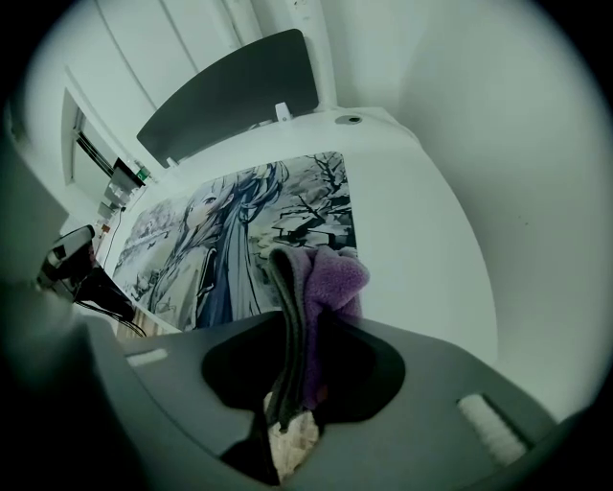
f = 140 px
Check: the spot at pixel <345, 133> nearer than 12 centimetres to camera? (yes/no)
no
